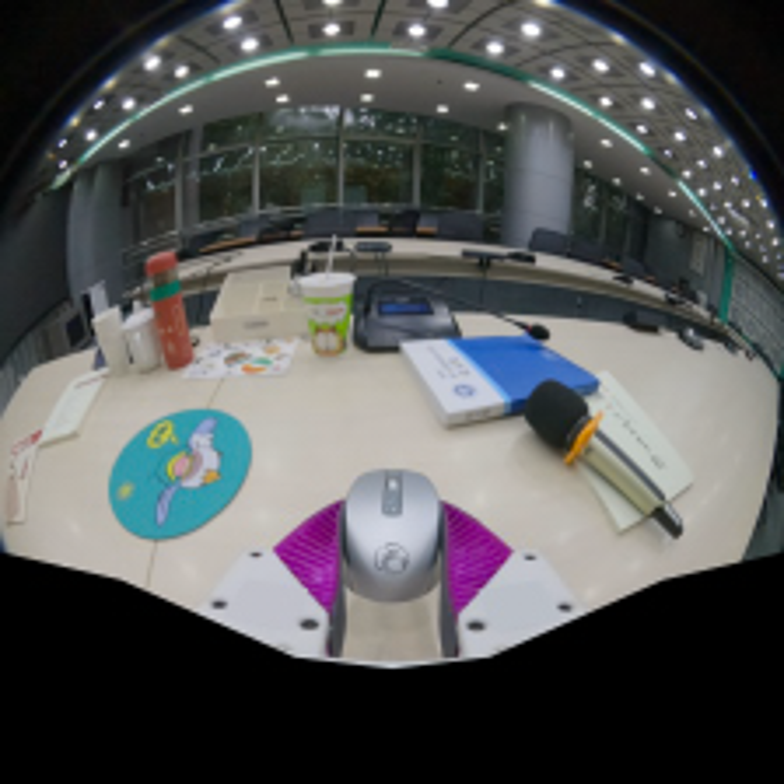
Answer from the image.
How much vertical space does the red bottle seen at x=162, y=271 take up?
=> Approx. 0.206m
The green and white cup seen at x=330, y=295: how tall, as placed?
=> Approx. 0.134m
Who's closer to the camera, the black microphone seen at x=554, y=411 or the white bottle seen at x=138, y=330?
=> The black microphone
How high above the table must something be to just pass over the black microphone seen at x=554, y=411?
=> Approx. 0.072m
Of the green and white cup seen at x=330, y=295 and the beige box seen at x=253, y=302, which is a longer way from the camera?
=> The beige box
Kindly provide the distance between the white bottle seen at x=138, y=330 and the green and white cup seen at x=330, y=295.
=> Approx. 0.389m
